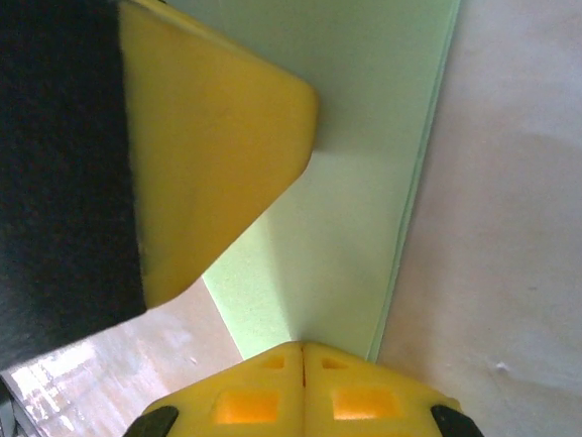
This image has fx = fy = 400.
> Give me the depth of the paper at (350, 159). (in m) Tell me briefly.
Approximately 0.073 m.
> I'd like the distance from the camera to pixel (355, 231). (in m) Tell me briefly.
Around 0.076 m.
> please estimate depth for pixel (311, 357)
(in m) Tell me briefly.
0.081 m or so.
